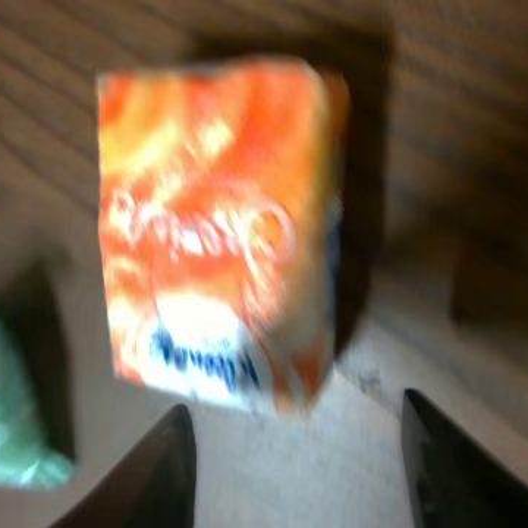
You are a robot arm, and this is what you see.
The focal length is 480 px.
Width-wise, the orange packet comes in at 0.06 meters.
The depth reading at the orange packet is 0.10 meters.
